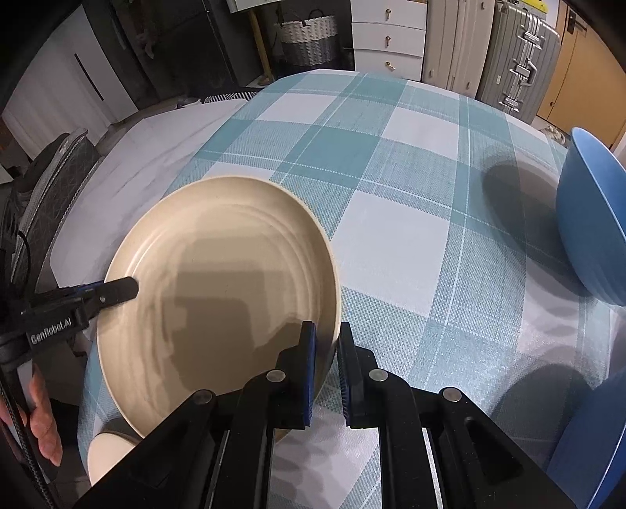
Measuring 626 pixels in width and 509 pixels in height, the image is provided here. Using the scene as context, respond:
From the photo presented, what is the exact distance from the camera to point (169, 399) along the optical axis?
12.2cm

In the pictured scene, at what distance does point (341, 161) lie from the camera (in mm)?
188

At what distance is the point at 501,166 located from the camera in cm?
17.4

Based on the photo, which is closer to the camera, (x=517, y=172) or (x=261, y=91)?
(x=517, y=172)

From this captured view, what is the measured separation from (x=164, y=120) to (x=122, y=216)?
1.200 ft

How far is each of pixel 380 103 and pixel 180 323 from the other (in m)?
0.295

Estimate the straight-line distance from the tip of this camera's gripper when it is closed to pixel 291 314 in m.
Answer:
0.025

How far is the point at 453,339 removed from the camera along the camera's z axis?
0.127 meters

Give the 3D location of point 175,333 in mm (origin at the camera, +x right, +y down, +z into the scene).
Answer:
(-105, 44, 141)

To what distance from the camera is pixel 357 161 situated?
0.613ft

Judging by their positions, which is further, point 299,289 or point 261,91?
point 261,91

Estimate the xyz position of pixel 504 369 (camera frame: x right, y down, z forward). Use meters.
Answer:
(0.117, 0.063, 0.113)

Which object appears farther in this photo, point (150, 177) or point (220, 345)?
point (150, 177)

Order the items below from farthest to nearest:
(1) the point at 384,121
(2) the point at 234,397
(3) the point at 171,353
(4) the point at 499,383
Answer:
(1) the point at 384,121, (3) the point at 171,353, (4) the point at 499,383, (2) the point at 234,397

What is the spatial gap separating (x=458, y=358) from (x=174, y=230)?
0.224 m

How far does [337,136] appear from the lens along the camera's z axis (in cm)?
20.2

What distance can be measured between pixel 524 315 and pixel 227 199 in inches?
9.21

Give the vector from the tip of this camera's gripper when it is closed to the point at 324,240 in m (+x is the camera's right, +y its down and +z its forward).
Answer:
(-0.001, -0.054, 0.005)

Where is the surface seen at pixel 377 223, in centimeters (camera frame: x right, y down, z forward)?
(3.7, -3.3, 16.1)

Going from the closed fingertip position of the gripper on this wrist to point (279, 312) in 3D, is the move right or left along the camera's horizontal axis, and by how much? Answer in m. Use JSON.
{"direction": "left", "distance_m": 0.028}

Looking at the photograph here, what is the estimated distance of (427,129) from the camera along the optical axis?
0.652ft

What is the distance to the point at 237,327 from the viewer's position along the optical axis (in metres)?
0.140

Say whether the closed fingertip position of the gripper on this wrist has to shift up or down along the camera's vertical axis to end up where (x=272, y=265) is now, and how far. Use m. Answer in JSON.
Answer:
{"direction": "up", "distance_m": 0.040}

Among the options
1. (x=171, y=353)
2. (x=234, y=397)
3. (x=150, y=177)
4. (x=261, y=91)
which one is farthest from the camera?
(x=150, y=177)

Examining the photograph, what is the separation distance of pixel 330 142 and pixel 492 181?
15.6 centimetres

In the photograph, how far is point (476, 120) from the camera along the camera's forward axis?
204 millimetres

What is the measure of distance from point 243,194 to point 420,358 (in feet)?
0.527
